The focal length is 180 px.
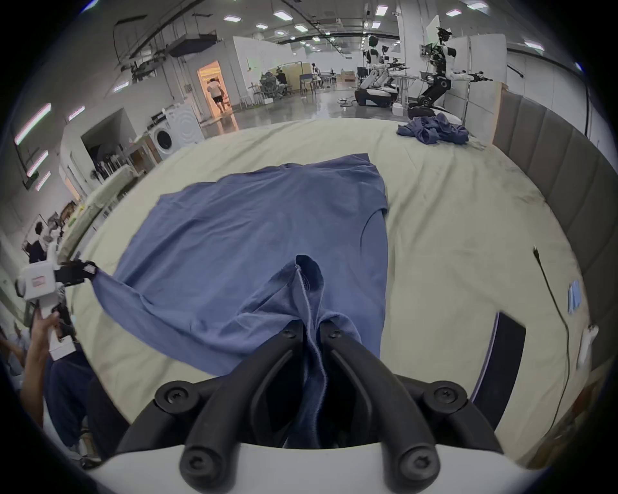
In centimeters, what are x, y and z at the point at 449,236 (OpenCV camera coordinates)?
(22.8, -1.8, 24.0)

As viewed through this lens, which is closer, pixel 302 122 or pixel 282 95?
pixel 302 122

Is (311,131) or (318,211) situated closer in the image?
(318,211)

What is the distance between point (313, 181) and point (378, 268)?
0.740 ft

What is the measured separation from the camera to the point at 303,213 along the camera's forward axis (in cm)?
29.9

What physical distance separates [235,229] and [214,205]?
11.3 centimetres

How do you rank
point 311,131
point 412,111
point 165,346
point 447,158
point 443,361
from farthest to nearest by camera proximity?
point 412,111 → point 311,131 → point 447,158 → point 165,346 → point 443,361

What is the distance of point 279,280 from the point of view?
6.29 inches

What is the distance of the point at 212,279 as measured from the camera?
24.3cm

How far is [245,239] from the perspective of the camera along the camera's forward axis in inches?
11.11

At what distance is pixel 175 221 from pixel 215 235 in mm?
167

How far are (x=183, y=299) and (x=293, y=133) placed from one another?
0.667m

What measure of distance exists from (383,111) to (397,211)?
3.443m

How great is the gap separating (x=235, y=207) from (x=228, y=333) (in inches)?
10.06

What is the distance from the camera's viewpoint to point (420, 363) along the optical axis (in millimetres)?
146

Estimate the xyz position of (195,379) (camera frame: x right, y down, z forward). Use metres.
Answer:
(-0.135, 0.157, 0.153)

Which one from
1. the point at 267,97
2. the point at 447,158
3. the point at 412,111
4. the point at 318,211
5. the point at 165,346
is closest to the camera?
the point at 165,346

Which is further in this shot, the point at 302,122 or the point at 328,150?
the point at 302,122

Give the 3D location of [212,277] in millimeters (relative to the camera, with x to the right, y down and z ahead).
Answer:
(-143, 44, 245)

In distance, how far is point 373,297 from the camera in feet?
0.638

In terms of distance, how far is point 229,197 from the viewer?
0.370 metres

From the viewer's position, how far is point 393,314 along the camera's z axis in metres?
0.186

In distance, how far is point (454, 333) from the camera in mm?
156
